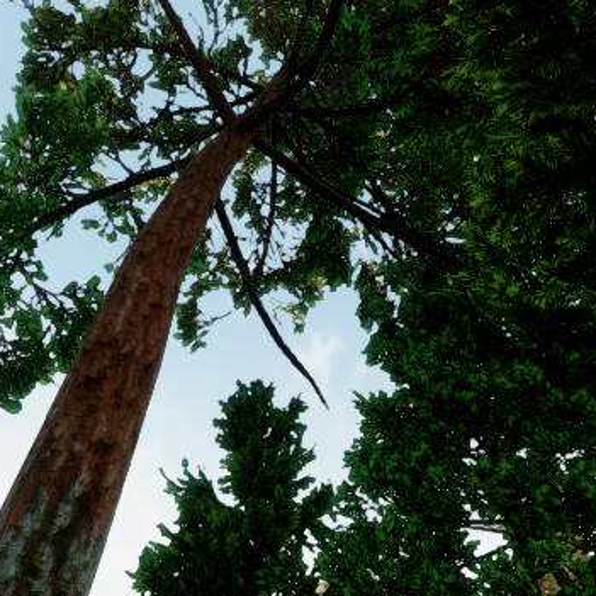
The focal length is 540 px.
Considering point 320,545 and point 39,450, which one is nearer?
point 39,450

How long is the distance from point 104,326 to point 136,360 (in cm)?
75

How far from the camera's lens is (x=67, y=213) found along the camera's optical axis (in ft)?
52.6

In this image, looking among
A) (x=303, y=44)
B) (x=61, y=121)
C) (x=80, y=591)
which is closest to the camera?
(x=80, y=591)

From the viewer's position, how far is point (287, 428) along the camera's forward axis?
49.3ft

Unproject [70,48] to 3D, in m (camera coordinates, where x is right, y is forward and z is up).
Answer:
(-9.01, 21.77, 9.82)

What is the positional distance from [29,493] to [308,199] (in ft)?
62.5

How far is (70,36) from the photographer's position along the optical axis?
78.1 ft

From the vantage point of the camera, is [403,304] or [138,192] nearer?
[403,304]

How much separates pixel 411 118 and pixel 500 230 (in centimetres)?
1173

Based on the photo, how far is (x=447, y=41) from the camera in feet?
53.0

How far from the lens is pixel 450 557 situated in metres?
11.9

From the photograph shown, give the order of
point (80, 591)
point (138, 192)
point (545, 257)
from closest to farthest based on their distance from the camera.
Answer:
1. point (80, 591)
2. point (545, 257)
3. point (138, 192)

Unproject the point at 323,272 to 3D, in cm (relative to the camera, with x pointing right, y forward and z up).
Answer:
(106, 2332, 105)

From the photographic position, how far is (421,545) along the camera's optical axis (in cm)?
999

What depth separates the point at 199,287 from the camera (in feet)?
83.1

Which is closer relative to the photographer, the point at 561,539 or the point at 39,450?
the point at 39,450

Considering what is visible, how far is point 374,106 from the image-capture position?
20.1m

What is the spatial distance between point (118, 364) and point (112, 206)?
37.9 ft

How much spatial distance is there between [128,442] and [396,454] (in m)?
7.37

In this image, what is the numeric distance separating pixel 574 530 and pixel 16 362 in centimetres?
1468

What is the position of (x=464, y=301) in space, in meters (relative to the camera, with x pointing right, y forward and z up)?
(4.14, 13.68, -0.11)

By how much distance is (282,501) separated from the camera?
1195cm
